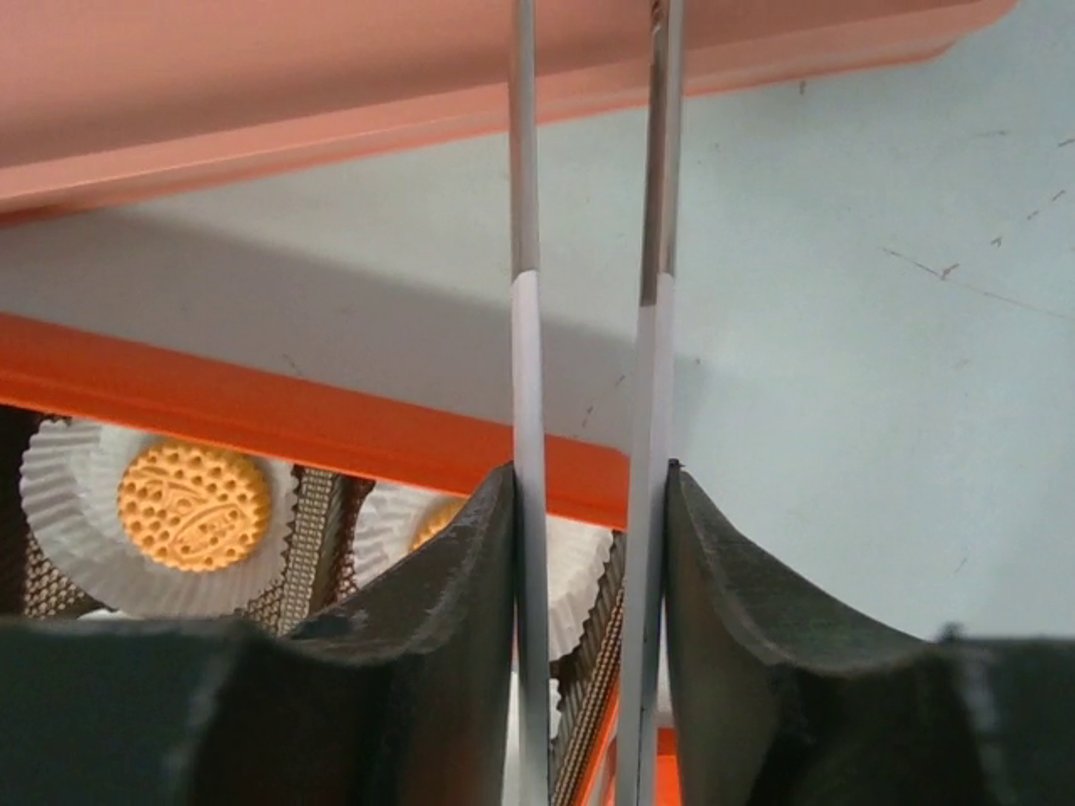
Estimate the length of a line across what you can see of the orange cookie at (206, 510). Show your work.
True span ≈ 4.9 cm
Edge pixels: (117, 494), (268, 522)
Span in the image = √((268 - 117)² + (522 - 494)²) = 154 px
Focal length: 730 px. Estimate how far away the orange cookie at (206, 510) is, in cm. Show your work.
Distance from the camera = focal length · true span / span in the image = 730 · 4.9 / 154 = 23.2 cm
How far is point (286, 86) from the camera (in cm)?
21.3
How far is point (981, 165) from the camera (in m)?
0.255
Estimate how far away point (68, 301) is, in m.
0.235
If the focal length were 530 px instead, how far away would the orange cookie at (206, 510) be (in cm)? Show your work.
Distance from the camera = focal length · true span / span in the image = 530 · 4.9 / 154 = 16.9 cm
